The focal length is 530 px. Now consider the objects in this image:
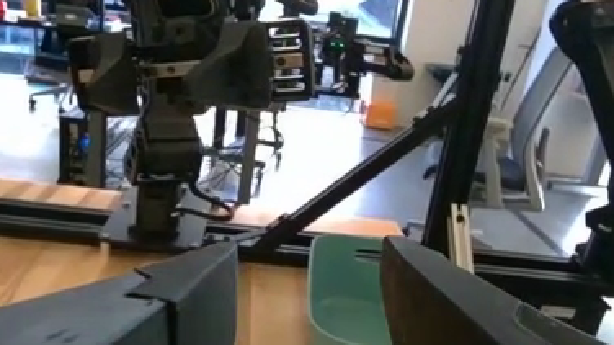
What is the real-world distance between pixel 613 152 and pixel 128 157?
0.61 m

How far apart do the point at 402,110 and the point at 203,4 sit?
4.74 metres

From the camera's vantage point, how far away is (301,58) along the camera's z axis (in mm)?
377

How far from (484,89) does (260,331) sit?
36.7 centimetres

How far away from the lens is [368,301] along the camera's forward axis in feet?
1.96

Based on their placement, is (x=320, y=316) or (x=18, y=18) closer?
(x=320, y=316)

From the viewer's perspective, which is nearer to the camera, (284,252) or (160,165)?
(160,165)

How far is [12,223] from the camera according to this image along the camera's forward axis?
63.0cm

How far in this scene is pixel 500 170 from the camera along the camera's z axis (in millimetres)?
2297

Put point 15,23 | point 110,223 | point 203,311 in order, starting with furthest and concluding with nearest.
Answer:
1. point 15,23
2. point 110,223
3. point 203,311

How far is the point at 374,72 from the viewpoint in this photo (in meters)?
1.90

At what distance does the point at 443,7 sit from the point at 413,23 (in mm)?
268

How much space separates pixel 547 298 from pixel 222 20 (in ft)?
1.87

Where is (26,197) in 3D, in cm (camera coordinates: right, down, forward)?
(-39.5, 3.5, 71.1)

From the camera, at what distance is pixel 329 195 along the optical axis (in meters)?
0.66

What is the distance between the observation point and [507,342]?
0.214ft

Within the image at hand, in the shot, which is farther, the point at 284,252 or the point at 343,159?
the point at 343,159

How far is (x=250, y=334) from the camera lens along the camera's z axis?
525mm

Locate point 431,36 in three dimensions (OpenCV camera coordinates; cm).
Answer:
(106.3, -117.0, 466.4)

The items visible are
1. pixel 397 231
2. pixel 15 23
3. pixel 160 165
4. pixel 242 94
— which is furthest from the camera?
pixel 15 23

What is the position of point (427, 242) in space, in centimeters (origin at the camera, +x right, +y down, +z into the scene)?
(14.9, 8.8, 68.0)

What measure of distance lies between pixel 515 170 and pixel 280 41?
215.1 centimetres

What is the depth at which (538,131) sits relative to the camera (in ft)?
7.34
